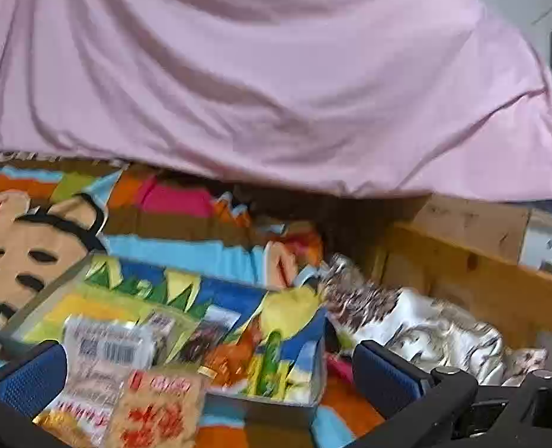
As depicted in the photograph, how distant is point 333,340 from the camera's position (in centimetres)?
56.5

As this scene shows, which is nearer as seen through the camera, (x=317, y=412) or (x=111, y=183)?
(x=317, y=412)

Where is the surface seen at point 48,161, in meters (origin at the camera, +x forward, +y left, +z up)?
(0.787, 0.444, 0.128)

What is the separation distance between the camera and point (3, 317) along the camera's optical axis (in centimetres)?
47.2

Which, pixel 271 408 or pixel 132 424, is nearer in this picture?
pixel 132 424

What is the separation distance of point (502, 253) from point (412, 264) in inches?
8.10

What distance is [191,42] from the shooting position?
85.3 cm

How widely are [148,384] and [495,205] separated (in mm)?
516

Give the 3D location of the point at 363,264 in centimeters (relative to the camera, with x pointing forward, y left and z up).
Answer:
(91.4, -18.5, -8.3)

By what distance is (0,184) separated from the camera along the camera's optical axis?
2.245 feet

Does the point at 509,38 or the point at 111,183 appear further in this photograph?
the point at 509,38

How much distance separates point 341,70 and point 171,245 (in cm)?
45.1

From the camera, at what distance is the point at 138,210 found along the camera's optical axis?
0.719m

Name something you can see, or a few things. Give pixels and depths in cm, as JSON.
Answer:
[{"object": "orange-red packet", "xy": [160, 416], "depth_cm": 33.1}]

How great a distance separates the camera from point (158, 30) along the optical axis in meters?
0.859

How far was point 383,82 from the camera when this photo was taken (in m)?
0.790

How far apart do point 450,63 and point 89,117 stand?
74.2cm

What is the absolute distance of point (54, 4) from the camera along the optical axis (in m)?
0.914
